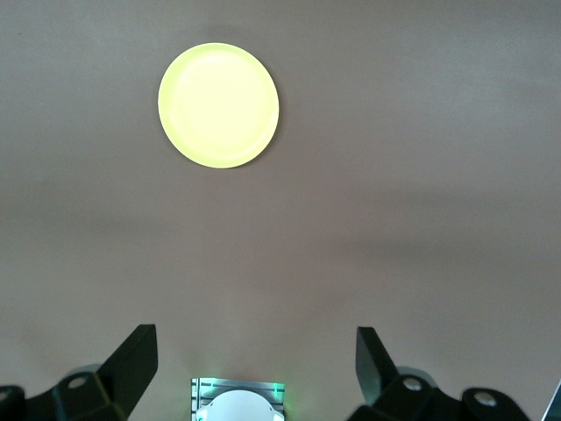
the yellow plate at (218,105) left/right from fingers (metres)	left: 0.087
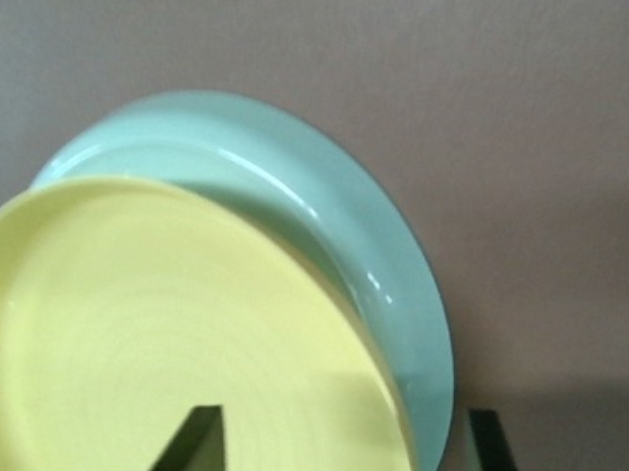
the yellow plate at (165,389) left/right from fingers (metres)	left: 0.067
